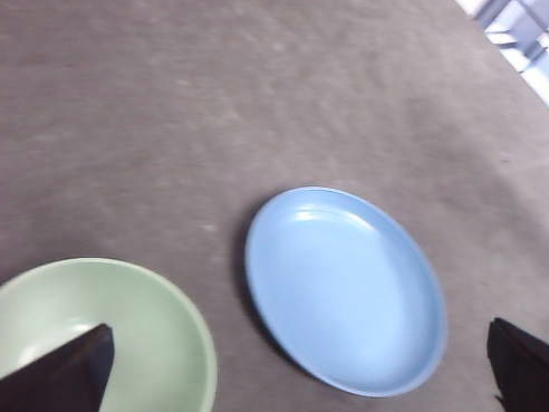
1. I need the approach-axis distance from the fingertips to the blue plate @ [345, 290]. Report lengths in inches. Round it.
12 in
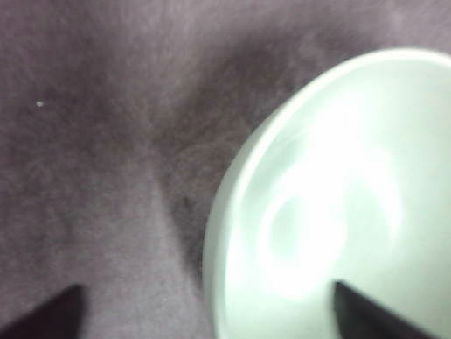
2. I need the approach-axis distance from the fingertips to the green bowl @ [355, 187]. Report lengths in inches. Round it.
2 in
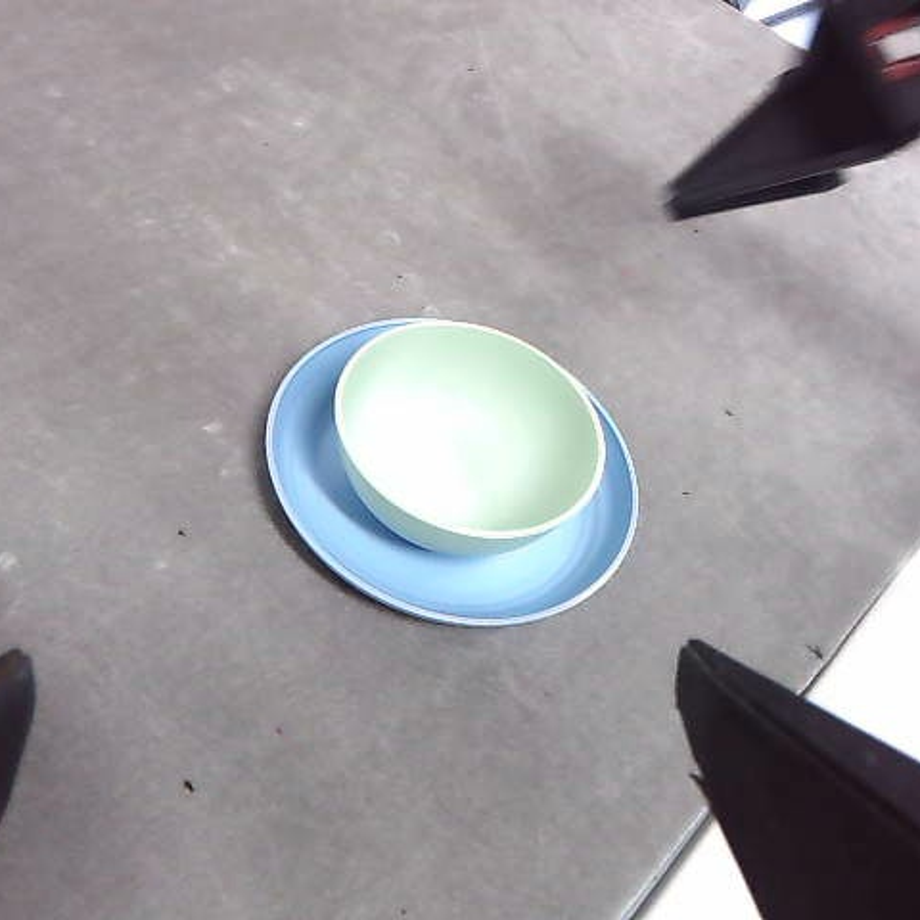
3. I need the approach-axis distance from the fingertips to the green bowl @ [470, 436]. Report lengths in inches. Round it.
15 in
